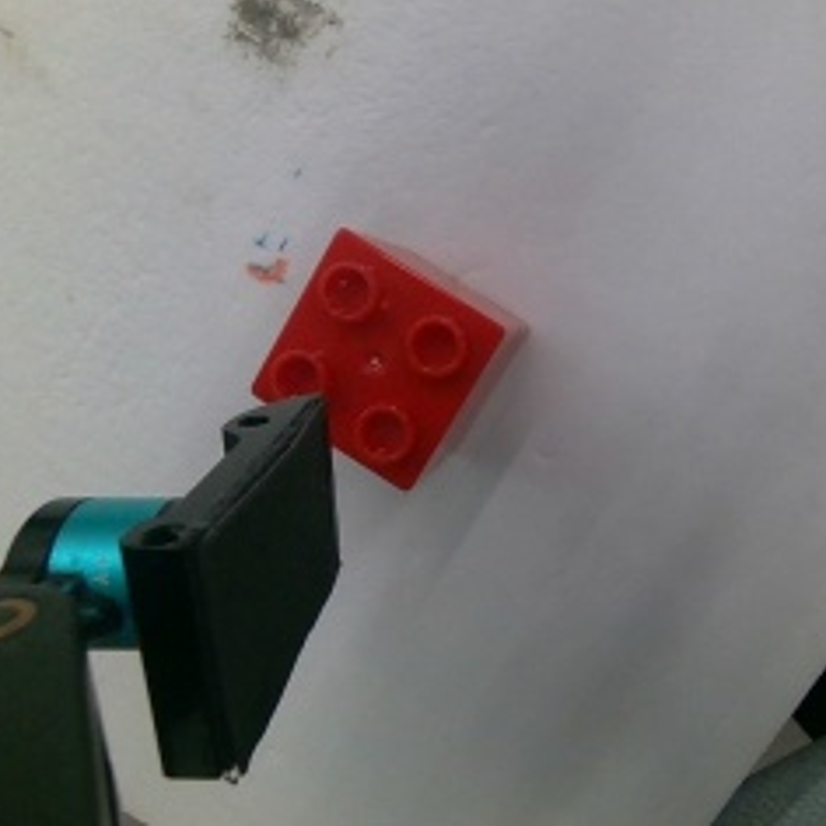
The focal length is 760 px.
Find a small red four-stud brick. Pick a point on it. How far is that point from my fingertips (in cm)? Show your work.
Where the fingertips would meet: pixel (590, 449), depth ≈ 11.2 cm
Small red four-stud brick: pixel (383, 358), depth ≈ 11.9 cm
Forward = object depth - fingertip depth = 11.9 - 11.2 = 0.7 cm
Right of the fingertips ≈ -3.2 cm
Down from the fingertips ≈ -1.4 cm
Straight-line distance = sqrt(forward^2 + right^2 + down^2) = sqrt(0.7^2 + (-3.2)^2 + (-1.4)^2) = 3.6 cm
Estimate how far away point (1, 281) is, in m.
0.166
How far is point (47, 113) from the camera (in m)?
0.162
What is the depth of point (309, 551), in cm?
9.2
